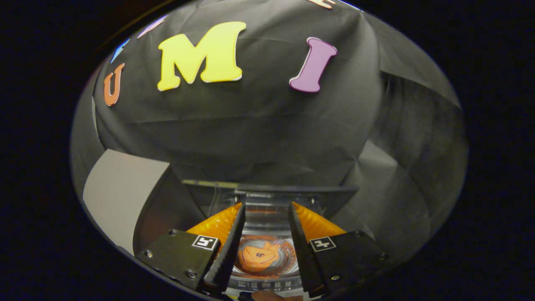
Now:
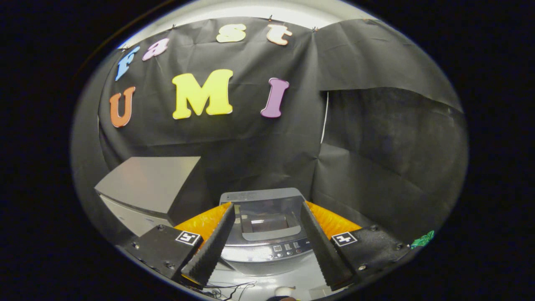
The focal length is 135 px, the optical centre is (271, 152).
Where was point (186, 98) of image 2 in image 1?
[174, 62]
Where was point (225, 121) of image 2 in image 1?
[232, 92]
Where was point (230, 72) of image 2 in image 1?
[241, 25]
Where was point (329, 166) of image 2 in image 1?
[367, 176]
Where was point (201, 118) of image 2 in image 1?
[195, 87]
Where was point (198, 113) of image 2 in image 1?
[189, 80]
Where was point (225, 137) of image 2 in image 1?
[231, 115]
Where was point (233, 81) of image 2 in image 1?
[246, 35]
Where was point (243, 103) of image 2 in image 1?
[260, 67]
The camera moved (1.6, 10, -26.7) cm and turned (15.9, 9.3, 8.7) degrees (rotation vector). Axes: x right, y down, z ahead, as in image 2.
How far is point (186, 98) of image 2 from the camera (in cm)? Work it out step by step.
Match in image 1: (174, 62)
Lens distortion: too large to triangulate
Depth by eye ≈ 56.9 cm
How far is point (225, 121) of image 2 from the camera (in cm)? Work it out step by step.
Match in image 1: (232, 92)
Lens distortion: too large to triangulate
Depth by eye ≈ 71.1 cm
